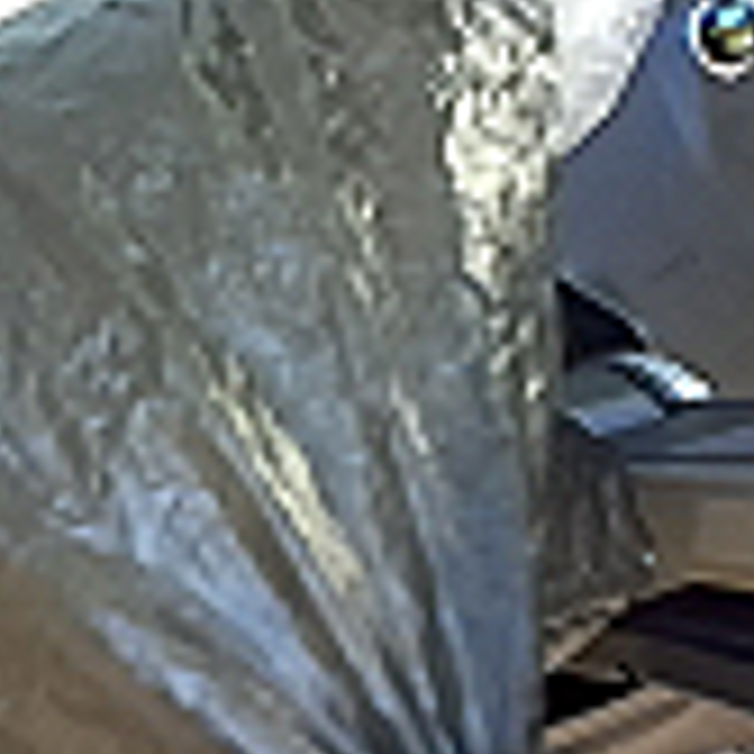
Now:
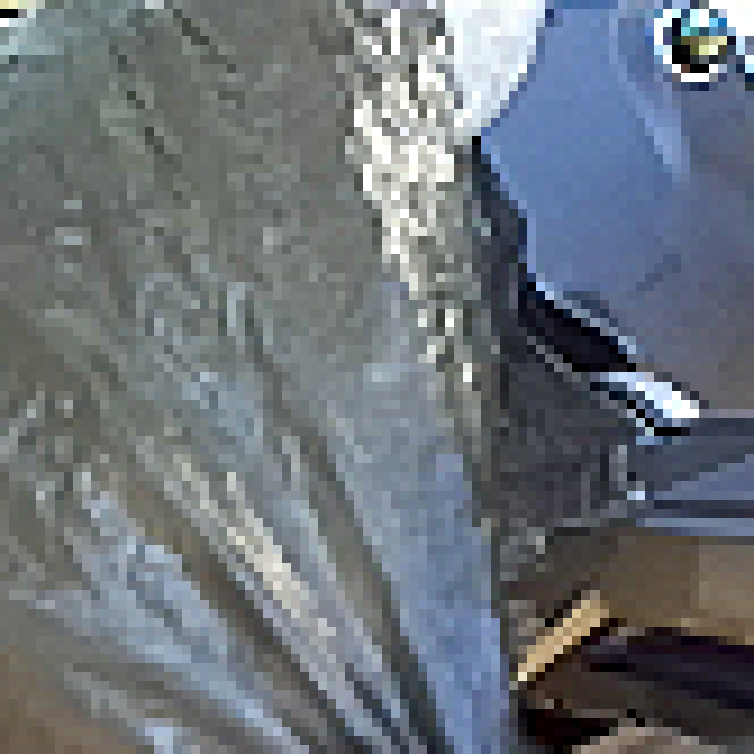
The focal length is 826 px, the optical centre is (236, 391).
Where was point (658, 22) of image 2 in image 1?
[694, 12]
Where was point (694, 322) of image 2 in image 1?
[708, 316]
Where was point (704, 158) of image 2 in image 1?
[729, 155]
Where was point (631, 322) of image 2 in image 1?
[643, 306]
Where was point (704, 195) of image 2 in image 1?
[726, 190]
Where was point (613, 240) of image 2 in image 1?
[632, 228]
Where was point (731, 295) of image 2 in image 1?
[746, 291]
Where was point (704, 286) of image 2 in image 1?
[720, 280]
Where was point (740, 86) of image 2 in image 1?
out of view
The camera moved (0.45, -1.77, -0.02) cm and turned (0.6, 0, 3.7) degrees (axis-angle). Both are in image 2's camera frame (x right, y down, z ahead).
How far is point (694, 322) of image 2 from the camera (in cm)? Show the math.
Same point in image 1: (708, 316)
Lens distortion: small
Corrected for the turn = (708, 316) rotated by (-0.6, 0, -3.7) degrees = (702, 294)
Shift in y = 294 - 322 = -28 px
Pixels from centre = 294 - 391 = -97 px
Depth = (focal length · move down - pixels from centre · move ahead) / shift = (826 · (-1.77) - (-97) · (-0.02)) / (-28) = (-1462.02 - 1.94) / (-28) = -1463.96 / (-28) = 52.3 cm
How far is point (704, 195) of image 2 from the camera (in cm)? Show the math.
Same point in image 1: (726, 190)
Lens distortion: small
Corrected for the turn = (726, 190) rotated by (-0.6, 0, -3.7) degrees = (711, 168)
Shift in y = 168 - 195 = -27 px
Pixels from centre = 168 - 391 = -223 px
Depth = (focal length · move down - pixels from centre · move ahead) / shift = (826 · (-1.77) - (-223) · (-0.02)) / (-27) = (-1462.02 - 4.46) / (-27) = -1466.48 / (-27) = 54.3 cm
